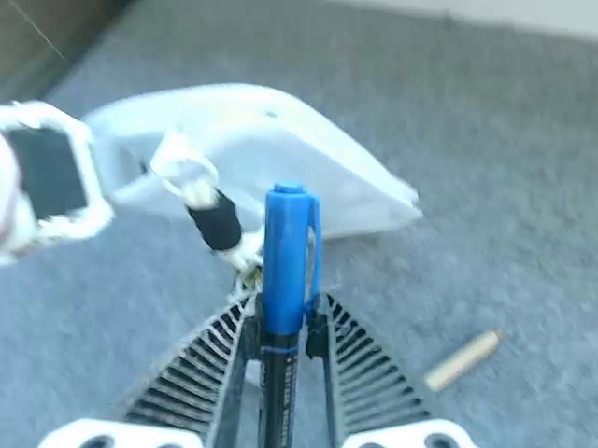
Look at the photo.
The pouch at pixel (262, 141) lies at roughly 204 mm from the camera.
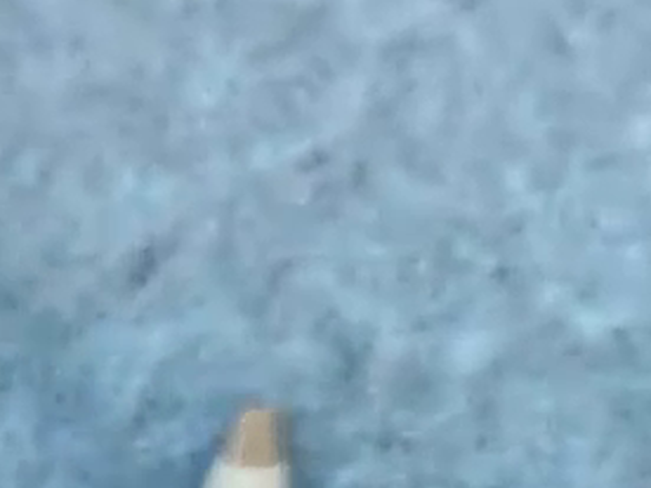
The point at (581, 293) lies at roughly 111 mm from the camera.
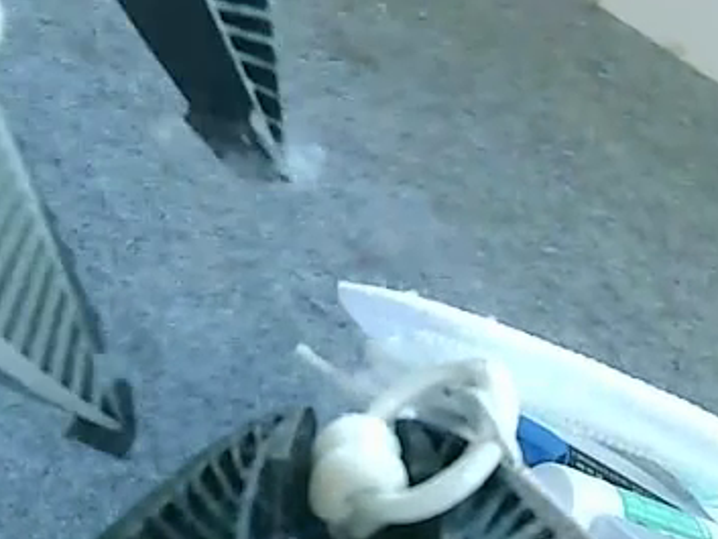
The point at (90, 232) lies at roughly 358 mm from the camera.
